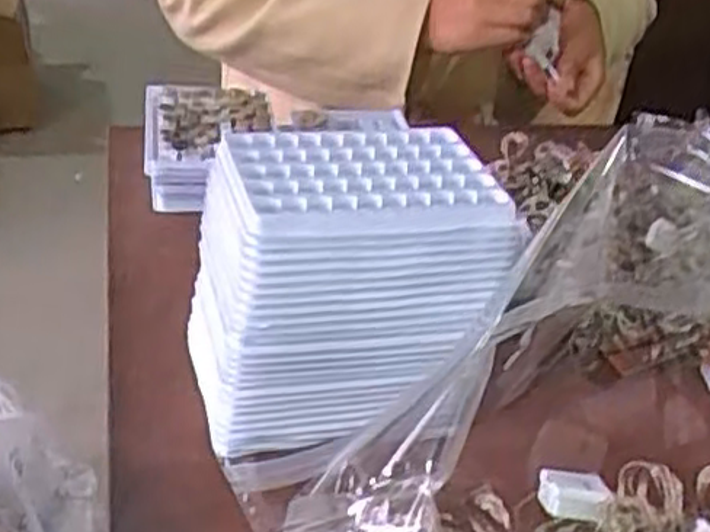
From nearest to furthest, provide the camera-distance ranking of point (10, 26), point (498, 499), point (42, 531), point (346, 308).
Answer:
point (498, 499) → point (346, 308) → point (42, 531) → point (10, 26)

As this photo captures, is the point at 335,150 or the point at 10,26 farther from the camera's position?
the point at 10,26

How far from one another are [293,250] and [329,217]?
0.022 m

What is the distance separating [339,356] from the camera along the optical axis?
18.05 inches

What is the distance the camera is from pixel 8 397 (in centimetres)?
128.4

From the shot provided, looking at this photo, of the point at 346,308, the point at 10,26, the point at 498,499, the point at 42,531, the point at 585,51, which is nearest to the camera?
the point at 498,499

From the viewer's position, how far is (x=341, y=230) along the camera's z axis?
1.383 feet

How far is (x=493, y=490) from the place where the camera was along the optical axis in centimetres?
40.5

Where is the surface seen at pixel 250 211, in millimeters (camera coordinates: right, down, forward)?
(-45, -23, 415)

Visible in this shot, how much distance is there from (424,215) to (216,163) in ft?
0.356

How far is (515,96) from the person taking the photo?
102.6 centimetres

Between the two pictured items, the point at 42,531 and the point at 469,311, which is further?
the point at 42,531

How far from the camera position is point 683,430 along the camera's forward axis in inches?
17.42

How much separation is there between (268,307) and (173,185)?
0.851ft

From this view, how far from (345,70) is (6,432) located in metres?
0.623

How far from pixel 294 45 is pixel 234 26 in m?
0.064

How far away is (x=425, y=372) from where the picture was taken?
0.476 metres

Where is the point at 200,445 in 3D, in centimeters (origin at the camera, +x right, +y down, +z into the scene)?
(-7.8, 9.0, 48.2)

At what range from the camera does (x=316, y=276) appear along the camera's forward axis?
0.432 m

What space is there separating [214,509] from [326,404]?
77 mm

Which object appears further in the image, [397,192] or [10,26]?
[10,26]

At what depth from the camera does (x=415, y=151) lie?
49.2 centimetres

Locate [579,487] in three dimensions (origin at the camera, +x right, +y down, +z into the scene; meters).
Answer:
(0.094, 0.093, 0.408)
